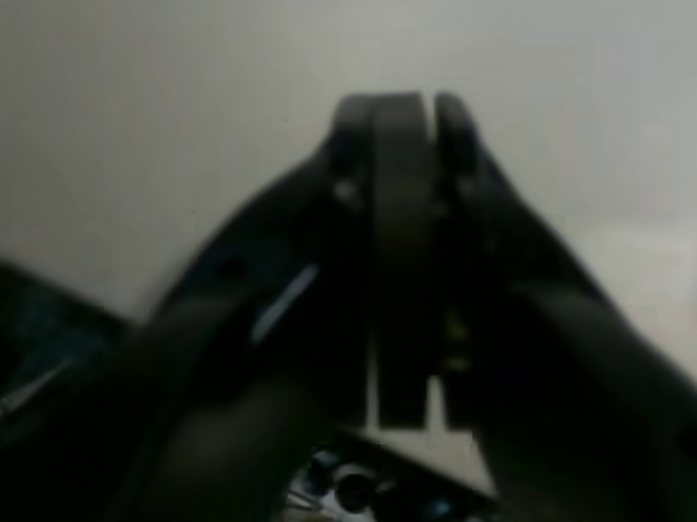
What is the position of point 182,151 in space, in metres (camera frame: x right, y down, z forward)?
(-0.039, -0.026, 0.187)

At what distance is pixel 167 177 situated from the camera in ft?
0.612

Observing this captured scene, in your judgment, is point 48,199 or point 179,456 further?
point 48,199

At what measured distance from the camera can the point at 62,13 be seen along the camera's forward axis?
0.648 ft

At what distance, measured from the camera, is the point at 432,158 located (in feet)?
0.340

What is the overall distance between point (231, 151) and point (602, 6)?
0.095 m

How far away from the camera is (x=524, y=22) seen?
0.180 meters

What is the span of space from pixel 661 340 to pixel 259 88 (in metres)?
0.108

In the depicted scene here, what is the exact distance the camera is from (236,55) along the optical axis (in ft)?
0.620

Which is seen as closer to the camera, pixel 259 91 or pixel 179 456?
pixel 179 456

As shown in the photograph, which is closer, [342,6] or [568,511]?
[568,511]

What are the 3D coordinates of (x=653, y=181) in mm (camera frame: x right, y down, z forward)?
(68, -18, 171)

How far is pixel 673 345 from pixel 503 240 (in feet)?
0.319

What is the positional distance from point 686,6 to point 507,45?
0.142ft

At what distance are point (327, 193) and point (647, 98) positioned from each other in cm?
10.9

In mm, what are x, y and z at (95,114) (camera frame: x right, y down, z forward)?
(-61, -36, 192)

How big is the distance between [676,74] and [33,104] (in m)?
0.154

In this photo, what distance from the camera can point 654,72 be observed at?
17.4 centimetres

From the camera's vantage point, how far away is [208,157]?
0.610 ft

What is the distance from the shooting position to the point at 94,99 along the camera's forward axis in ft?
0.631

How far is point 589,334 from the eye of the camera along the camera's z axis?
0.073m
